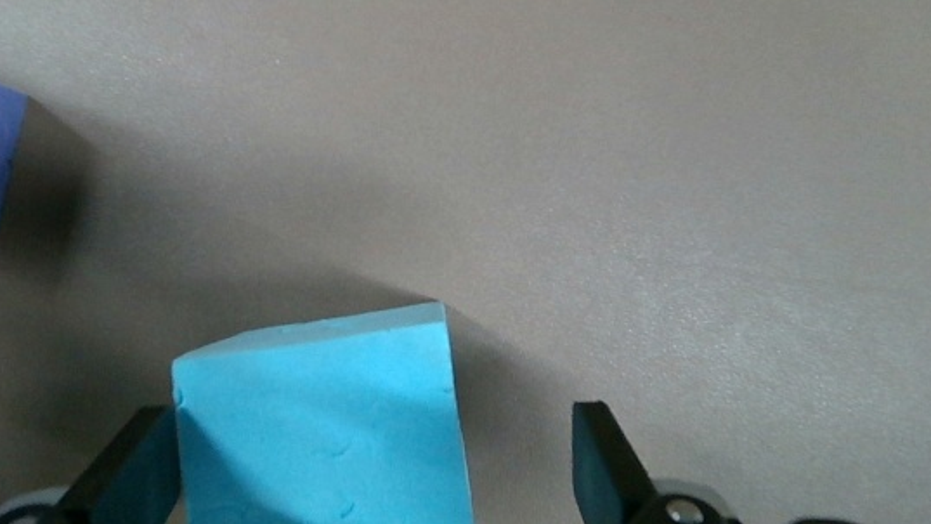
the blue block near (x=321, y=434) separation from fingertips (millimetres): 23
